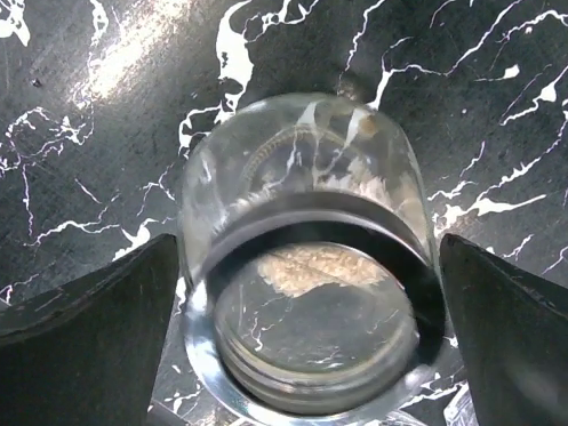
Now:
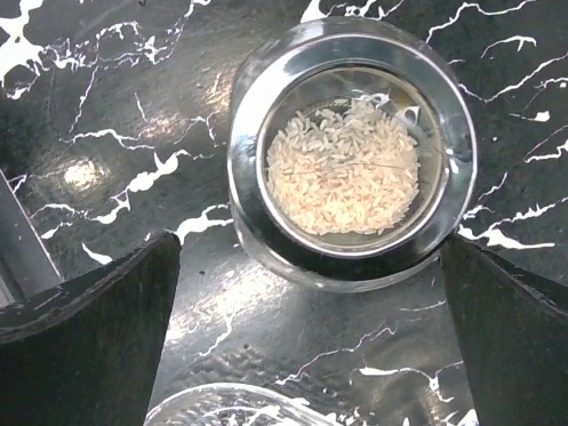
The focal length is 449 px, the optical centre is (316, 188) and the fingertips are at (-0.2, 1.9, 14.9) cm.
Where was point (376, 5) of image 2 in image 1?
[294, 3]
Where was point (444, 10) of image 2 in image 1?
out of view
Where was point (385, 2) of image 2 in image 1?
out of view
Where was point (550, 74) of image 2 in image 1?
[512, 22]
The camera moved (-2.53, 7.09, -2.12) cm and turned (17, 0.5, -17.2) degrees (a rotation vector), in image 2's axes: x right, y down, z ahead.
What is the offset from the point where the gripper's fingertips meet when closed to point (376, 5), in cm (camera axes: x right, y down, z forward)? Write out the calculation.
In image 1: (294, 3)
Lens distortion: small
Without the rotation = (294, 3) rotated by (-17, -0.5, 17.2) degrees = (324, 145)
Disparity in y = 145 - 5 = 140 px
Pixels from centre = 145 - 188 = -43 px
Depth = (focal length * move down - pixels from centre * move ahead) / disparity = (449 * 7.09 - (-43) * (-2.12)) / 140 = (3183.41 - 91.16) / 140 = 3092.25 / 140 = 22.1 cm
Right of the camera = (x - centre x) * depth / focal length = (376 - 316) * 22.1 / 449 = 3.0 cm
Down from the camera = (y - centre y) * depth / focal length = (5 - 188) * 22.1 / 449 = -9.0 cm
From the fingertips = (right, down, depth) - fingertips = (3.0, -9.0, 22.1) - (-0.2, 1.9, 14.9) = (3.2, -10.9, 7.2) cm
Between the fingers? no
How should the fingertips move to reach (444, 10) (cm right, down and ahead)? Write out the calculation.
In image 1: out of view, so can't triangulate
Depth: about 21.9 cm
Right of the camera = (x - centre x) * depth / focal length = (444 - 316) * 21.9 / 449 = 6.2 cm
Down from the camera = (y - centre y) * depth / focal length = (10 - 188) * 21.9 / 449 = -8.7 cm
From the fingertips = (right, down, depth) - fingertips = (6.2, -8.7, 21.9) - (-0.2, 1.9, 14.9) = (6.4, -10.6, 7.0) cm
Between the fingers? no
